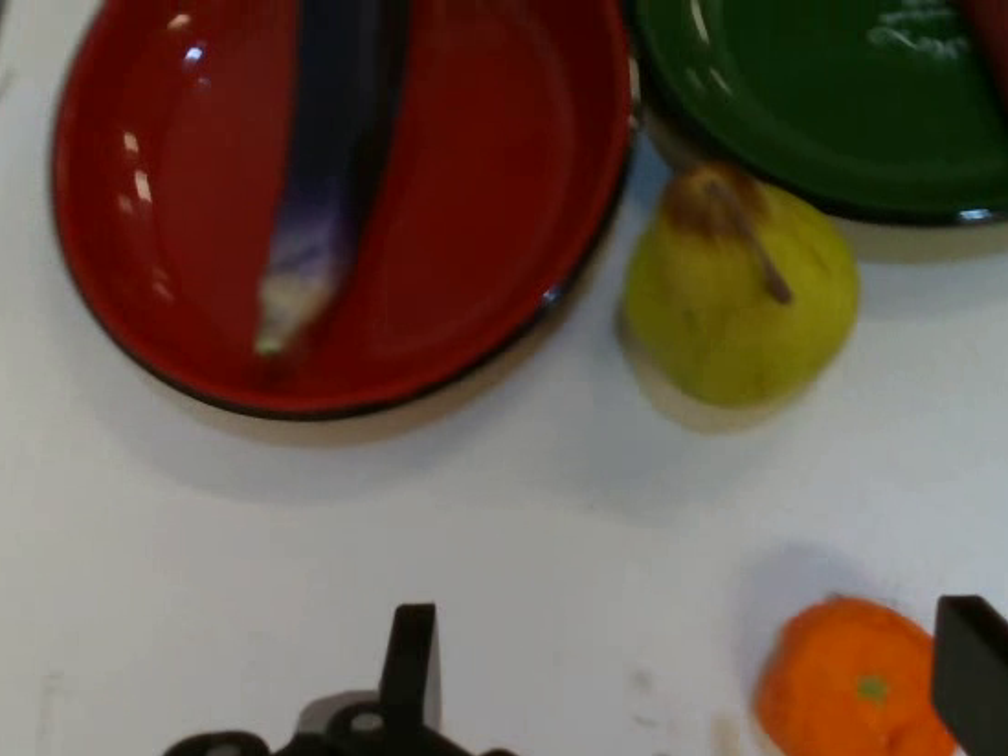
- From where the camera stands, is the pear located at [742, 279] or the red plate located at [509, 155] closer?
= pear
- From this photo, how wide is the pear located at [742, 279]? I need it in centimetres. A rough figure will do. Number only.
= 7
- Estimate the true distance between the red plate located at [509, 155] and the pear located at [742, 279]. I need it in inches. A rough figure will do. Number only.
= 6
